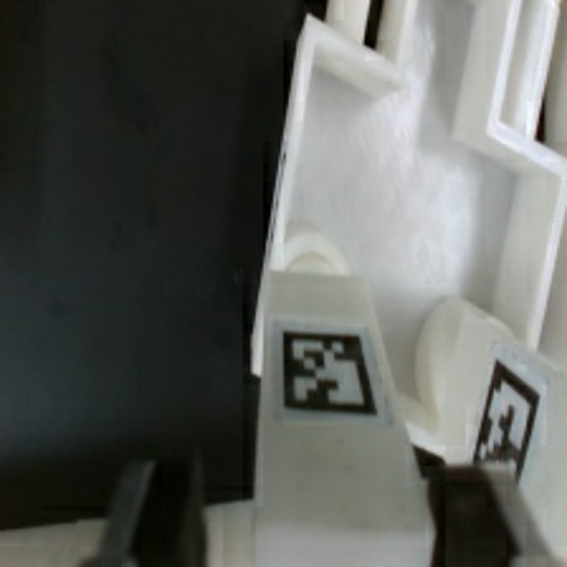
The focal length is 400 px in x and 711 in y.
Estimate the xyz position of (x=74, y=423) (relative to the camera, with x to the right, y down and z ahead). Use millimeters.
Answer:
(-86, 33, 162)

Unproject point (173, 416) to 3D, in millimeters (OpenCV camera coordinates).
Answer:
(-47, 32, 165)

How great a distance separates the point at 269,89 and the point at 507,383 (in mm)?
101

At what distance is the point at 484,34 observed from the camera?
15.3 cm

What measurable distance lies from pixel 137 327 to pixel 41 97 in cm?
6.0

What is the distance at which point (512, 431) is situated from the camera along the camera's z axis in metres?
0.108

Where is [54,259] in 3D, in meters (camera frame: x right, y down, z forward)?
(-0.091, -0.004, 0.156)

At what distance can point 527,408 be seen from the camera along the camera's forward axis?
4.12 inches

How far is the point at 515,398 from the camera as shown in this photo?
0.110m

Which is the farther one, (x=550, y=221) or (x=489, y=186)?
(x=489, y=186)

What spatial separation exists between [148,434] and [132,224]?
4.9 cm

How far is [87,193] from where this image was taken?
0.510ft

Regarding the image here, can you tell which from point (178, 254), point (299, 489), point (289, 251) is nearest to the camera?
point (299, 489)

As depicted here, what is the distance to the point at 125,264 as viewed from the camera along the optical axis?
0.159 meters

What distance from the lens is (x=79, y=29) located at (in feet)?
0.493

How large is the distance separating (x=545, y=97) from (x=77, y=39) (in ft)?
0.620

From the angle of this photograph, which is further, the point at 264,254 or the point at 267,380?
the point at 264,254

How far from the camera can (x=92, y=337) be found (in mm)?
160

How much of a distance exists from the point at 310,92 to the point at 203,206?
4.9cm

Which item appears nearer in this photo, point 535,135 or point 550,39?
point 550,39

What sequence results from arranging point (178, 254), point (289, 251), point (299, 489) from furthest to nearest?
point (178, 254)
point (289, 251)
point (299, 489)

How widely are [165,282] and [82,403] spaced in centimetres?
4.4

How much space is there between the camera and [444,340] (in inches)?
5.94
